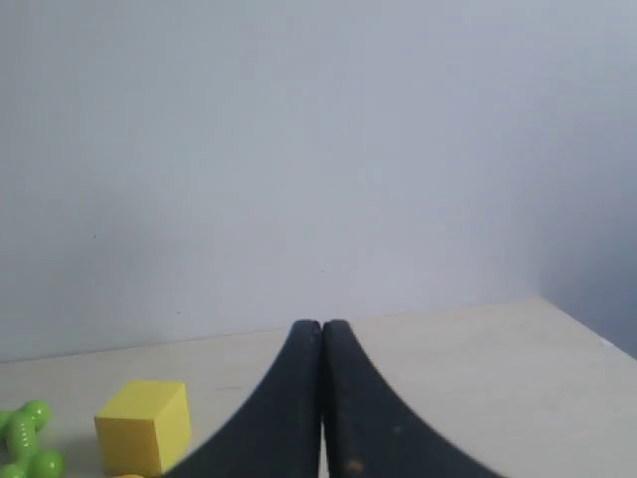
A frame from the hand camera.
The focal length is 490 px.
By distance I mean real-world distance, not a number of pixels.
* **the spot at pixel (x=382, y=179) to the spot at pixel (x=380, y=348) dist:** 221 millimetres
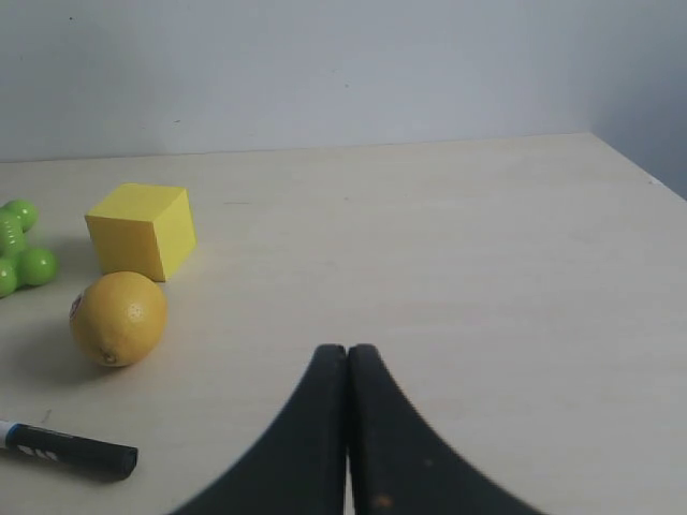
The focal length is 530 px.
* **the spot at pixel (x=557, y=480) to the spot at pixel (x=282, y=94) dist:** 497 millimetres
